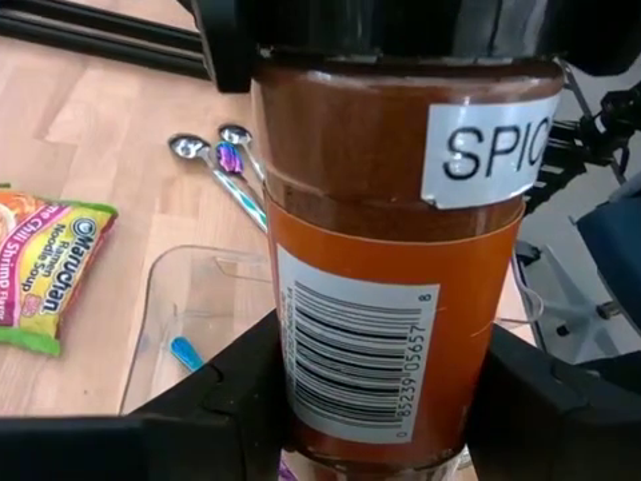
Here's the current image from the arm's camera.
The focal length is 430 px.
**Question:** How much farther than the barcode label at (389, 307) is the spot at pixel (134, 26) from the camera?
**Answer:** The front-to-back separation from the barcode label at (389, 307) back to the spot at pixel (134, 26) is 0.527 metres.

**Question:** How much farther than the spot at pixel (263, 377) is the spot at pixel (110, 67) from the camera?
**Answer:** The front-to-back separation from the spot at pixel (263, 377) back to the spot at pixel (110, 67) is 0.492 metres.

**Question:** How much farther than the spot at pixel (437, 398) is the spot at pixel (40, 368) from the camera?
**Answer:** The front-to-back separation from the spot at pixel (437, 398) back to the spot at pixel (40, 368) is 0.291 metres.

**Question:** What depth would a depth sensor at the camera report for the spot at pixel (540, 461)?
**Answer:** The depth of the spot at pixel (540, 461) is 0.063 metres.

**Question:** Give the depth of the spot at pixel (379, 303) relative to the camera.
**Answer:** The distance between the lens and the spot at pixel (379, 303) is 0.063 metres.

